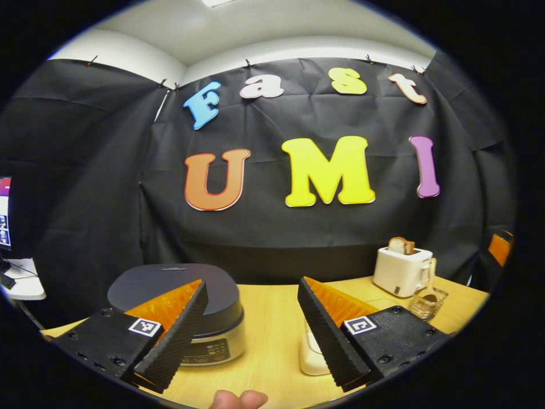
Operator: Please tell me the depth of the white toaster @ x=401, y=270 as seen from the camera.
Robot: 16.2 inches
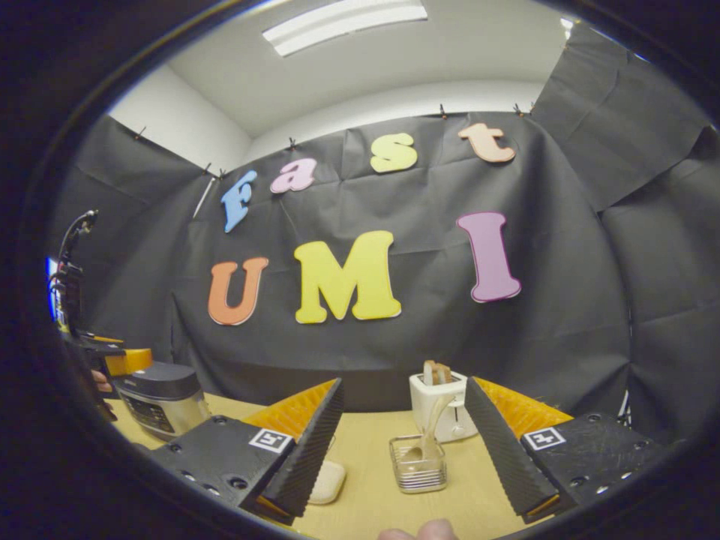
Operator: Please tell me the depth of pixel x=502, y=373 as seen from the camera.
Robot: 21.9 inches
